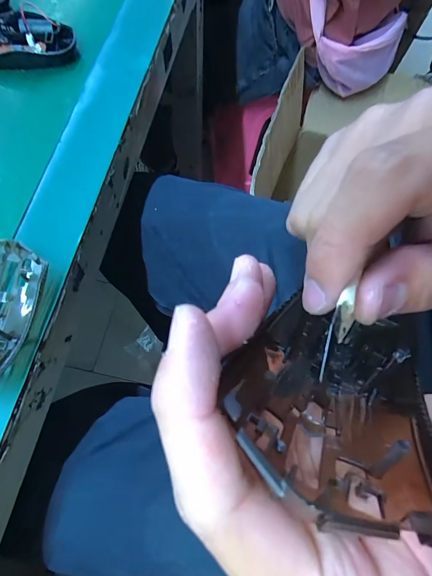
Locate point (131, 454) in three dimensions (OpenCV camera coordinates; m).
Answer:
(-0.075, 0.148, 0.255)

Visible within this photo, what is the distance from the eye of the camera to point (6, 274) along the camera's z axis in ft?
0.697

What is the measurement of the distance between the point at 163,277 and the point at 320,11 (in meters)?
0.590

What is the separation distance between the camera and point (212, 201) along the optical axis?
345 millimetres

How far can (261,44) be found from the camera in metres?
0.691

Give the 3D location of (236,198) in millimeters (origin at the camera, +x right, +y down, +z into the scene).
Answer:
(23, -103, 356)

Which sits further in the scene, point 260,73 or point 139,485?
point 260,73

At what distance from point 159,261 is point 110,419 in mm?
174

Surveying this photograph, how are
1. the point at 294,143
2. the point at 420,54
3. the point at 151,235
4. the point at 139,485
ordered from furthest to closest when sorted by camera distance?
1. the point at 420,54
2. the point at 294,143
3. the point at 151,235
4. the point at 139,485

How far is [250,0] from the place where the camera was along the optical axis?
23.94 inches

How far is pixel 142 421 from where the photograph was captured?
0.289 m

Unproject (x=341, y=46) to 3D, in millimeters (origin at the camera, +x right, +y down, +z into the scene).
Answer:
(237, -455, 606)

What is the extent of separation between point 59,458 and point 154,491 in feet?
0.349

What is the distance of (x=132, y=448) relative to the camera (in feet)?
0.851

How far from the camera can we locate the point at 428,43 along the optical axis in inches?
33.36

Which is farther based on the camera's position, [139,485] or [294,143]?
[294,143]

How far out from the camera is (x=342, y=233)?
8.8cm

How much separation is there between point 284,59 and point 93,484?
77.9 centimetres

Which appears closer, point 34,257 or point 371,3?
point 34,257

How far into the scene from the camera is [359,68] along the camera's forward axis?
65.4cm

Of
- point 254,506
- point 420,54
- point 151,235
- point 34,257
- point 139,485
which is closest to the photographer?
point 254,506

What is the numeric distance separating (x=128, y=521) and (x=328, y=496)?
229mm

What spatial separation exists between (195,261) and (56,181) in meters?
0.173
